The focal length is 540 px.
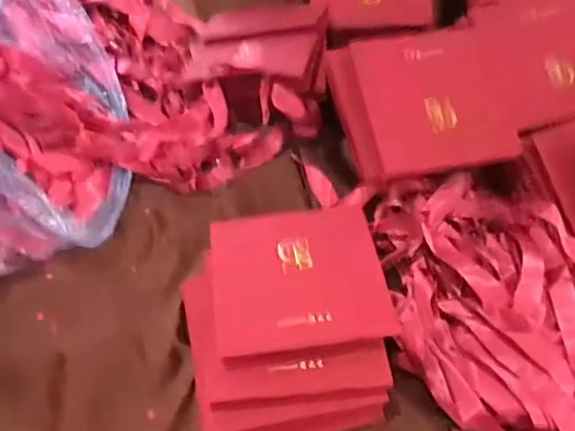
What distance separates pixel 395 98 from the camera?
1.675 feet

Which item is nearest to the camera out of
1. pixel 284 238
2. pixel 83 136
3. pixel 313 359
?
pixel 313 359

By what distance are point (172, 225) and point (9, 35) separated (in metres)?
0.283

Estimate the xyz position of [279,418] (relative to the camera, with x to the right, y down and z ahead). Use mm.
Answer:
(-5, 156, 411)

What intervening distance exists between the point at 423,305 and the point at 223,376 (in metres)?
0.168

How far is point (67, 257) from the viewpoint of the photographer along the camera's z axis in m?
0.503

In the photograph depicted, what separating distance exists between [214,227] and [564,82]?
0.378m

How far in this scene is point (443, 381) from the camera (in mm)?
423

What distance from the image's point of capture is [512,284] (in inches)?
17.58

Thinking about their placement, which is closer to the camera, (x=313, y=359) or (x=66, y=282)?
(x=313, y=359)

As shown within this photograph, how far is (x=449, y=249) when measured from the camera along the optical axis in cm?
47.0

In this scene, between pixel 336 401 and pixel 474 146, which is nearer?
pixel 336 401

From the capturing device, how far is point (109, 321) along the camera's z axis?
18.63 inches

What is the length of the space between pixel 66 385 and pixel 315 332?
20.7 cm

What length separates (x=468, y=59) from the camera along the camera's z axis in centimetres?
54.3

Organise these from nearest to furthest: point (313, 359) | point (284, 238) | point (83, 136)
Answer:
point (313, 359) → point (284, 238) → point (83, 136)

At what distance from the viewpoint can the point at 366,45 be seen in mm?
520

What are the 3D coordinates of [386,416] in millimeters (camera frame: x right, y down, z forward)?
(81, 163, 432)

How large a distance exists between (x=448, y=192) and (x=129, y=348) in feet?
1.066

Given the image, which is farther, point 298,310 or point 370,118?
point 370,118

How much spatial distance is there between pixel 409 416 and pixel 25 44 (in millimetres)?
531

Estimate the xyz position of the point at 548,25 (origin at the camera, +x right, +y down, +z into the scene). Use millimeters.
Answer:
(274, -198, 567)

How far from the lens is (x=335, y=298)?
1.398 ft
